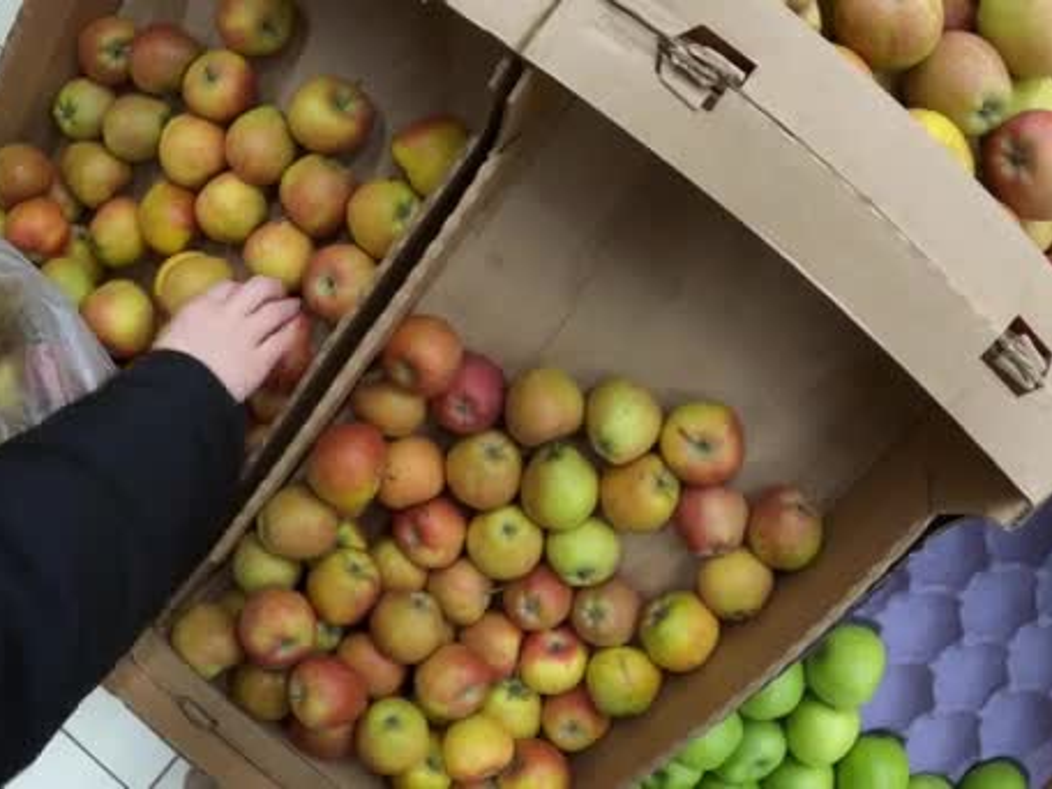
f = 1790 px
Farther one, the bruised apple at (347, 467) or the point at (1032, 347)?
bruised apple at (347, 467)
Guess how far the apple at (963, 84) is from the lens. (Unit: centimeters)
129.1
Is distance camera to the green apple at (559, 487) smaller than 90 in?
Yes.
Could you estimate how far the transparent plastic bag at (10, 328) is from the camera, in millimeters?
1393
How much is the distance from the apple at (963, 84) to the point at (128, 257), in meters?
0.675
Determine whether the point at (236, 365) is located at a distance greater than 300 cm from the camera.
No.
